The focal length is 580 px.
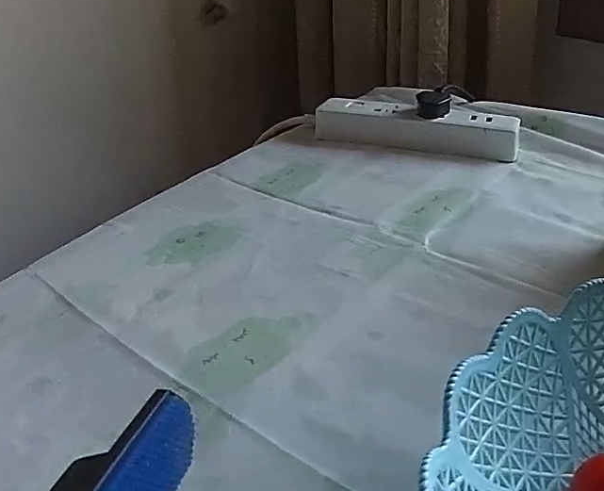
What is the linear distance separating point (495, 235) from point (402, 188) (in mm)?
93

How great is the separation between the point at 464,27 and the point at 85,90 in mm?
511

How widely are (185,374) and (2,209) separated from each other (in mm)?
476

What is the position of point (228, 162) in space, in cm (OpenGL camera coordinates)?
(-6.5, 7.1, -49.6)

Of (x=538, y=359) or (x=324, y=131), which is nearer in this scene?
(x=538, y=359)

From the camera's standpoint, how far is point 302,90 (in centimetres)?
86.8

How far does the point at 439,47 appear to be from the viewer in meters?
0.732

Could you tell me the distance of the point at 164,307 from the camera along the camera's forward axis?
32.2cm

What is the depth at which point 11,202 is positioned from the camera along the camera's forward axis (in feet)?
2.083

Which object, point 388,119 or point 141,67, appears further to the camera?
point 141,67

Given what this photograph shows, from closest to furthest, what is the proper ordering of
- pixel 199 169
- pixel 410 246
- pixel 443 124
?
pixel 410 246
pixel 443 124
pixel 199 169

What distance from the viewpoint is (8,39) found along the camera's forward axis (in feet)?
1.865

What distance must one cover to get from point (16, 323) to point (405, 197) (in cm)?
28.2

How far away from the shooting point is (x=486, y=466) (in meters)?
0.179

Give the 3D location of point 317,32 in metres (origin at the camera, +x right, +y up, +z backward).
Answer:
(0.014, 0.317, -0.829)

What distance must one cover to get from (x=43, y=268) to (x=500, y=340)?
0.299 m

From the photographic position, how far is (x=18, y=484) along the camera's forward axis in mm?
217

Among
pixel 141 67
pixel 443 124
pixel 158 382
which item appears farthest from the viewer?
pixel 141 67

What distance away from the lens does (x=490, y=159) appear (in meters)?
0.479

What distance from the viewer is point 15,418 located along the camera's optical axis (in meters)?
0.250

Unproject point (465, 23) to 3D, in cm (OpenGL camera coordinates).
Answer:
(21.9, 31.1, -74.2)

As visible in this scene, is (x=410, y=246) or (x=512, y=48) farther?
(x=512, y=48)
